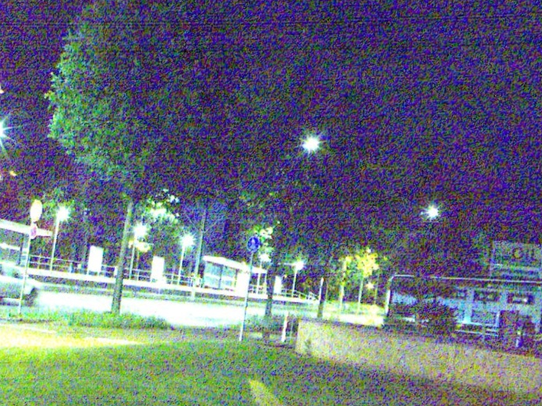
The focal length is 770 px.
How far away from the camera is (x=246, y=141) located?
24.3 metres

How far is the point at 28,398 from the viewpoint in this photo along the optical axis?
6747 mm

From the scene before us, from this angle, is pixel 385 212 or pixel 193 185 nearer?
pixel 193 185

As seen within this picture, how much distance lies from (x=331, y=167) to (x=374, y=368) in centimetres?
2779

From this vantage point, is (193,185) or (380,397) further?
(193,185)

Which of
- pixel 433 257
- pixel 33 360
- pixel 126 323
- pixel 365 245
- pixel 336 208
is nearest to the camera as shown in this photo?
pixel 33 360

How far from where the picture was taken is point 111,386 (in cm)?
710

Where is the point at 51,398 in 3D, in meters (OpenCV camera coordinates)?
(-1.97, 1.70, 6.67)

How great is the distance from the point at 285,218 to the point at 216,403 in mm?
29722

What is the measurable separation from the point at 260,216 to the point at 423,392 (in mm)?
33165

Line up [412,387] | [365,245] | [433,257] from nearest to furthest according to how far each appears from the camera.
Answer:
[412,387] → [433,257] → [365,245]

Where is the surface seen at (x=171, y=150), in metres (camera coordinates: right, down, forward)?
(-3.01, -1.54, 23.31)

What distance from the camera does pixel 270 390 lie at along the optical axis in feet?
22.7

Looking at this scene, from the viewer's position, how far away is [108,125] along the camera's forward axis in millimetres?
23478

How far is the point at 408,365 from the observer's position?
321 inches

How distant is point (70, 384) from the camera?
7311mm

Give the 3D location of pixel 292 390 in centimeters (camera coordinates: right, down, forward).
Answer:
(17, 160, 695)

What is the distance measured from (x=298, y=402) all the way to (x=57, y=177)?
2734 inches

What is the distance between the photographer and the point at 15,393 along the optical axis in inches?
274

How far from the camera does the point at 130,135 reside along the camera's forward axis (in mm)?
22949

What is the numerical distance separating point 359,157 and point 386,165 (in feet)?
27.5

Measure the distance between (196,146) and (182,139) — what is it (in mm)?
646

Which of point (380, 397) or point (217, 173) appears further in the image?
point (217, 173)
